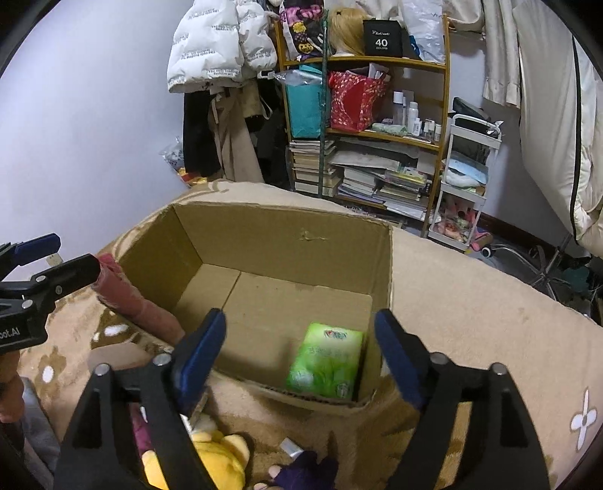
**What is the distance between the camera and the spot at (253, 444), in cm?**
15.5 cm.

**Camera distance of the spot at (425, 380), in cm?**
It's roughly 6.1 cm from the lens.

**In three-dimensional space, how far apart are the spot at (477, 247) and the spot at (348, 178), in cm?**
Around 68.8 cm, point to point.

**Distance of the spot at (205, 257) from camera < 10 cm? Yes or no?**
no

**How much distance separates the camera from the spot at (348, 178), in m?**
About 1.004 m.

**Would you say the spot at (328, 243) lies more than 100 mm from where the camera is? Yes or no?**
yes

